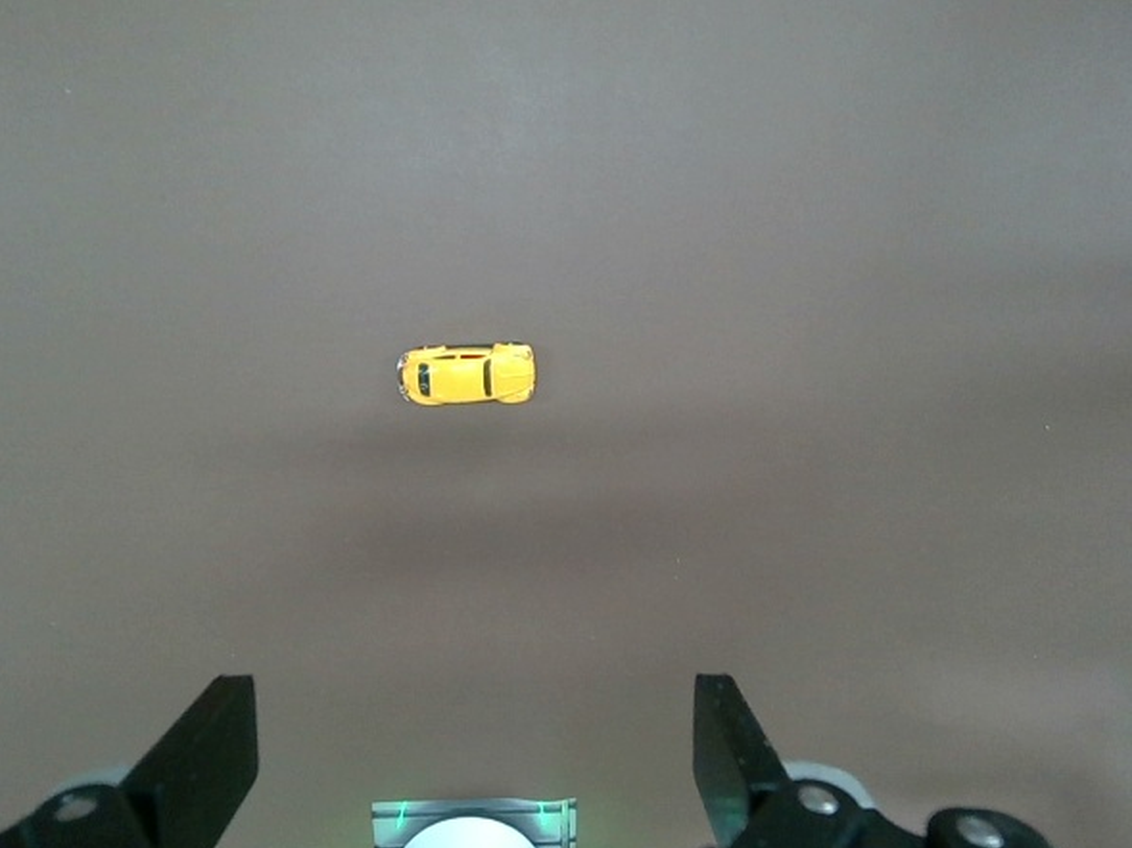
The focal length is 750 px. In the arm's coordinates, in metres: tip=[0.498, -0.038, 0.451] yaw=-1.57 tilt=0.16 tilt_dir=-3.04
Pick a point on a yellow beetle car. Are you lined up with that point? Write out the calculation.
Yellow beetle car: at (482, 373)
Where the gripper would land: (501, 343)
Gap right in the picture ≈ -0.015 m
Gap up in the picture ≈ -0.019 m
Picture right, in the arm's axes = (cos(yaw), sin(yaw)) = (cos(-1.57), sin(-1.57)) = (0.001, -1.000)
Picture up, in the arm's axes = (-sin(yaw), cos(yaw)) = (1.000, 0.001)
Move = gap right × picture right + gap up × picture up = -0.015 × (0.001, -1.000) + (-0.019) × (1.000, 0.001) = (-0.019, 0.015) m
Target = tip + move = (0.498, -0.038) + (-0.019, 0.015) = (0.479, -0.023) m
Length of the move = √((-0.019)² + 0.015²) = 0.024 m
Lined up (within 0.02 m)? 0.024 ≥ 0.02, so no
